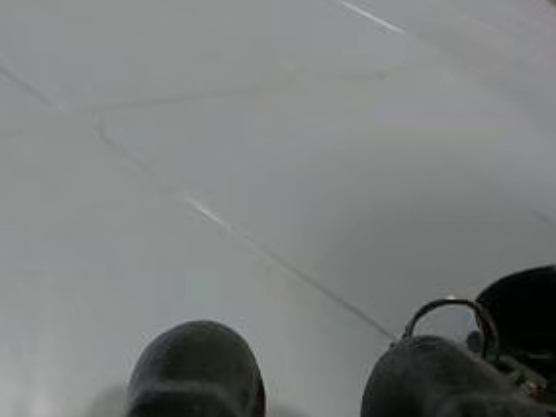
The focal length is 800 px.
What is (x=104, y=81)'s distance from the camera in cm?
22.2

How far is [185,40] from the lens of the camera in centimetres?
27.5

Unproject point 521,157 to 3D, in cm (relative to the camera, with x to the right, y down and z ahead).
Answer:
(9.6, -1.9, 31.8)

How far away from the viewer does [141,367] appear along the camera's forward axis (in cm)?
10.8

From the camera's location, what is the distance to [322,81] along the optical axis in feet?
0.961

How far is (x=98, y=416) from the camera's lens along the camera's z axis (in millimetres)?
122

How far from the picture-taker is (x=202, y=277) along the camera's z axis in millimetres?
163

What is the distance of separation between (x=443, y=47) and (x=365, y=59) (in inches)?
3.54

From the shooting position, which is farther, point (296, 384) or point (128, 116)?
point (128, 116)

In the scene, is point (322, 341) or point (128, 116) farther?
point (128, 116)

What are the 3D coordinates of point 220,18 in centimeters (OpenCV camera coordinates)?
(-2.1, -7.1, 30.7)

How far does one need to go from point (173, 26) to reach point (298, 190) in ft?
0.322

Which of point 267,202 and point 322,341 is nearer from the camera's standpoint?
point 322,341

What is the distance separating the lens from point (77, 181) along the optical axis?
175 mm

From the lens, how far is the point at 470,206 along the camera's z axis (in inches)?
10.04

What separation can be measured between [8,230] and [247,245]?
0.053m

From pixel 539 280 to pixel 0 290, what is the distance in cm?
11.6

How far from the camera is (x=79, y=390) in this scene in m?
0.124

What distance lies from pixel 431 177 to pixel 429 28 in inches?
8.08

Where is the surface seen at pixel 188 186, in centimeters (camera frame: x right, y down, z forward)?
(-2.1, -0.5, 19.1)

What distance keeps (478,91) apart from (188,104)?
185 mm
